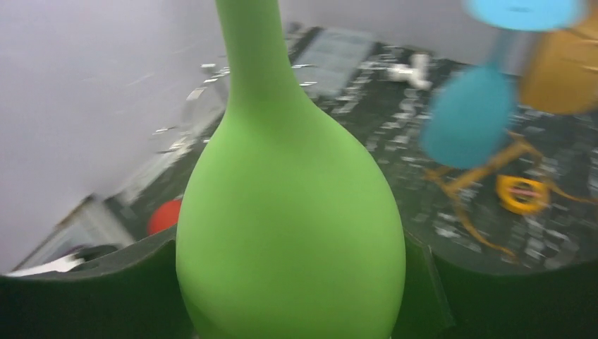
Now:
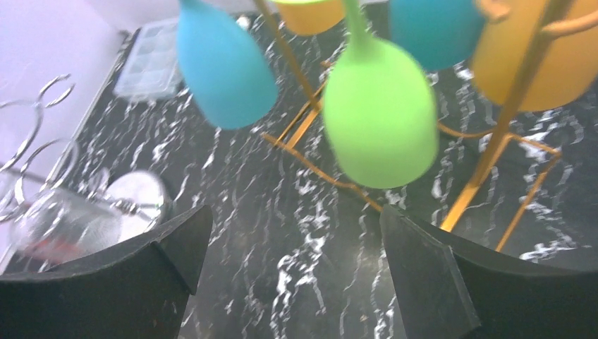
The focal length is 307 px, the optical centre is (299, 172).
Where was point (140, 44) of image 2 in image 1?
[320, 43]
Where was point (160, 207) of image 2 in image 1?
hidden
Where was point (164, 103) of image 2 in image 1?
[323, 101]
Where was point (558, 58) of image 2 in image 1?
out of view
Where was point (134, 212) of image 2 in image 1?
hidden
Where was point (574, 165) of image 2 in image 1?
out of view
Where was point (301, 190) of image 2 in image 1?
[440, 231]
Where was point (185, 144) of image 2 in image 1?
hidden
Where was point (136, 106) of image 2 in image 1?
hidden
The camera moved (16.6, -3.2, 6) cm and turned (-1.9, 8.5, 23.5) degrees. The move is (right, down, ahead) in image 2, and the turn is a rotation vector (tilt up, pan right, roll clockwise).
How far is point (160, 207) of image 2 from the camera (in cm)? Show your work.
Match in image 1: hidden, so can't triangulate
Depth ~ 51.6 cm
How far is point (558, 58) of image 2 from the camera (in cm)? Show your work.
Match in image 1: out of view, so can't triangulate
Depth ~ 18.2 cm
